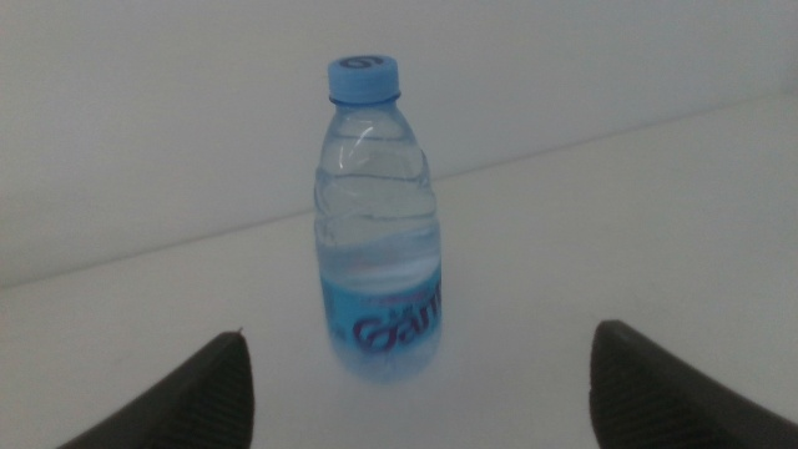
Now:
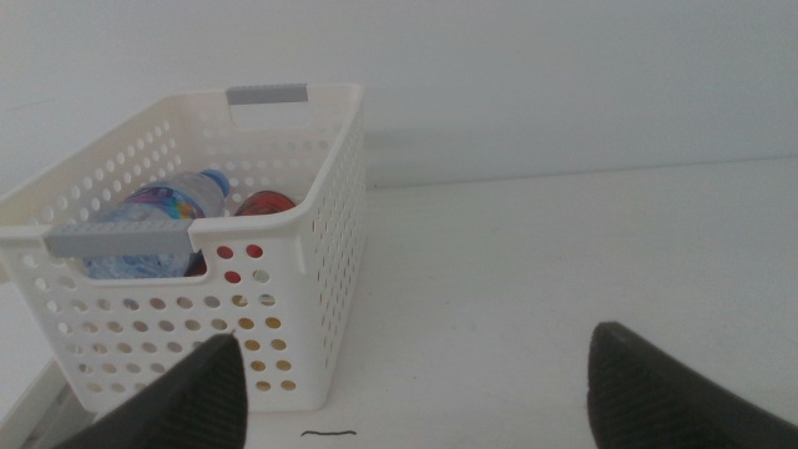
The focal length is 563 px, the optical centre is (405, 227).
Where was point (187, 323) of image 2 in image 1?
out of view
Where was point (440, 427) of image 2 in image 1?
out of view
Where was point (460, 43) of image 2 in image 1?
[35, 46]
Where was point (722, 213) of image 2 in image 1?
[448, 248]
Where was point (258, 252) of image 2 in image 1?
out of view
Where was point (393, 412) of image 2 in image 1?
out of view
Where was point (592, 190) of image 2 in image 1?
[293, 235]
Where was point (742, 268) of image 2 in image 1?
[475, 338]
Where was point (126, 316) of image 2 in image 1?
out of view
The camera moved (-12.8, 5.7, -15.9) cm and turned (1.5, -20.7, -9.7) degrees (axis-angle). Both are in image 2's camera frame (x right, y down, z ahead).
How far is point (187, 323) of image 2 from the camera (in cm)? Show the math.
In image 1: out of view, so can't triangulate
Depth by eye ≈ 30.4 cm
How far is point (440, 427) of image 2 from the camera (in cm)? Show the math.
In image 1: out of view, so can't triangulate
Depth by eye ≈ 34.2 cm
